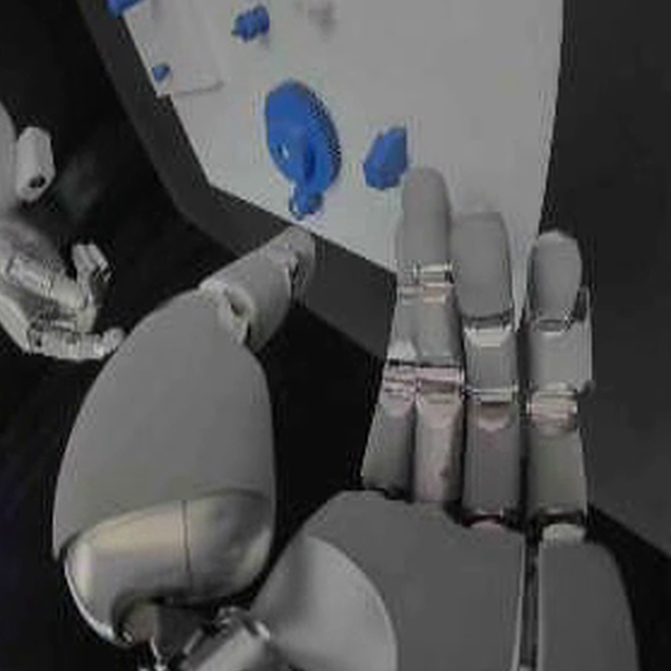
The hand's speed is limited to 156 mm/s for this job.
[request] farther from camera: the disc near (x=297, y=133) or the spot at (x=551, y=222)? Tell me briefly.
[reply] My answer is the disc near (x=297, y=133).
[request] depth of the spot at (x=253, y=179)
Answer in millimetres. Tell me briefly.
[reply] About 297 millimetres from the camera.
[request] The spot at (x=547, y=174) is it farther from camera than the spot at (x=212, y=152)? Answer yes or no.
[reply] no
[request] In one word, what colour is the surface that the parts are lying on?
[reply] White
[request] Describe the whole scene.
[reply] A grey robotic hand with metal joints reaches toward a pale work surface. Several blue parts lie on the surface, including a round one with a toothed edge. Part of another robotic hand shows at the left, against a dark background.
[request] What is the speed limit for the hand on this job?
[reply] The speed limit is 156 mm/s.
[request] Out of the spot at (x=289, y=78) and the spot at (x=407, y=116), which is closer in? Tell me briefly.
[reply] Closer: the spot at (x=407, y=116)
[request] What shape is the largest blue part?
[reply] It is round, like a wheel.
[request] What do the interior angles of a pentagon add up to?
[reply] They add up to 540 degrees.
